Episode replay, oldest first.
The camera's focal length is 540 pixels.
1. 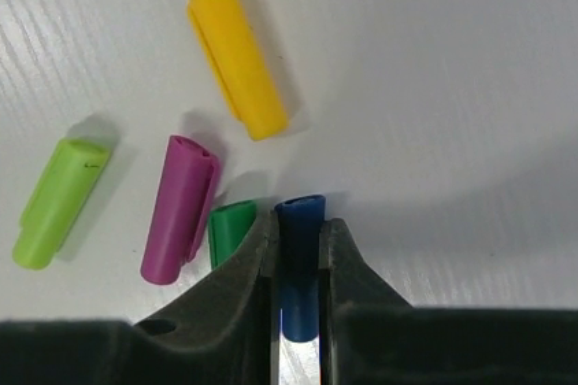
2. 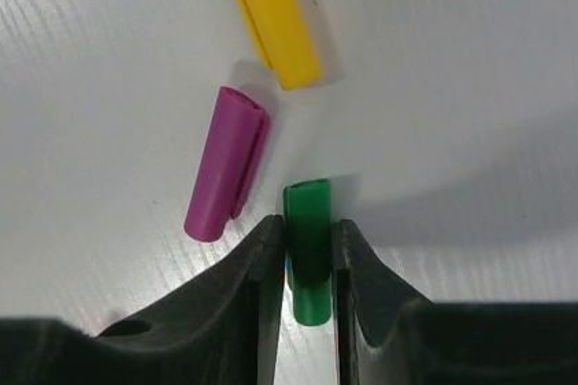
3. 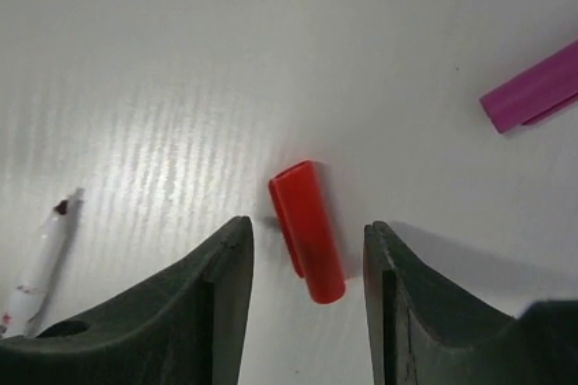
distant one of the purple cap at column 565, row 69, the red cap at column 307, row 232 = red cap
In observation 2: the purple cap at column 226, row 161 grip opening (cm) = 1.4
